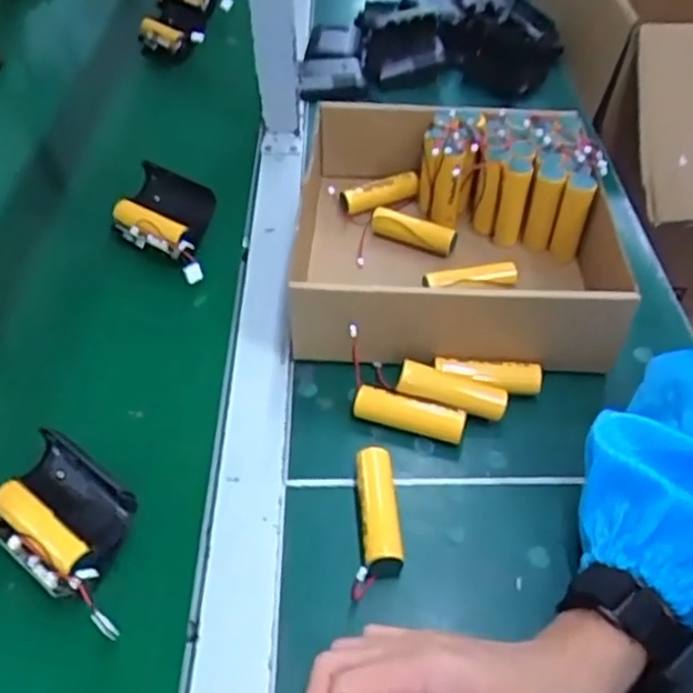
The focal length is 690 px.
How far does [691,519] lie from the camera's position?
1.081 ft

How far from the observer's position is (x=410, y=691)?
292 millimetres

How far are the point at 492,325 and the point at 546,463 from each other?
0.310 ft

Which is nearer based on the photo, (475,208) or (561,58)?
(475,208)

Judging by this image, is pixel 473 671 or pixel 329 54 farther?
pixel 329 54

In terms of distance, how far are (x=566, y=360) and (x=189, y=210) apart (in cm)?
32.9

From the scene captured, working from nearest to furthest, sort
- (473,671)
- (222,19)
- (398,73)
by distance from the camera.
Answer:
(473,671), (398,73), (222,19)

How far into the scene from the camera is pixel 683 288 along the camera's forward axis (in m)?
0.912

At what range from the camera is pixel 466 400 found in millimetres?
452

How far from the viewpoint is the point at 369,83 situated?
0.768 meters

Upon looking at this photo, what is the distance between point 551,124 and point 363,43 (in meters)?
0.362

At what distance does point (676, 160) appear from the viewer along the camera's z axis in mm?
632

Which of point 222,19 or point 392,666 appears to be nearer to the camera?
point 392,666

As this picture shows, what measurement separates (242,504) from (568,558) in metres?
0.194

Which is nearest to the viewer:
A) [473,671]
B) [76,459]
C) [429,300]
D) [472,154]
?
[473,671]

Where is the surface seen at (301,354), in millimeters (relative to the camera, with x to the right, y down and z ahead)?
(-32, 6, 491)

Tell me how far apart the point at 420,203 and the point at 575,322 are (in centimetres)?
23.0

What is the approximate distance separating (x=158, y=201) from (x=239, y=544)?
33.2 cm

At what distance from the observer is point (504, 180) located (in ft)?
1.780

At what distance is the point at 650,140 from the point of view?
629 mm

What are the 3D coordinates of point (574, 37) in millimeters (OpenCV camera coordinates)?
(264, -358, 800)

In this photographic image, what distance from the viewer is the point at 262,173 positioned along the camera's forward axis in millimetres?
648

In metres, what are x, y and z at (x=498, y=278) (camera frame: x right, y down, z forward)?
(0.117, -0.053, 0.533)
